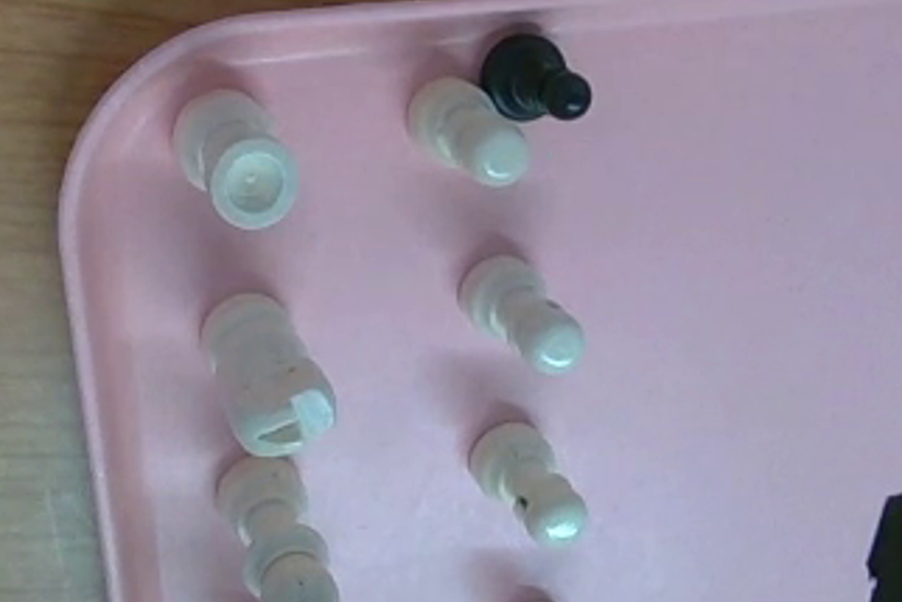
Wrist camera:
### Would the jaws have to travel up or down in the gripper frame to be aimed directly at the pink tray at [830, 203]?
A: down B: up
A

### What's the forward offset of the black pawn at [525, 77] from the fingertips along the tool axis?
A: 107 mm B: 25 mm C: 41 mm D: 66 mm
A

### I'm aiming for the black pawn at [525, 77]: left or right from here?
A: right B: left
A

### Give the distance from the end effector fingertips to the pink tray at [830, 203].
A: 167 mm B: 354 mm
A

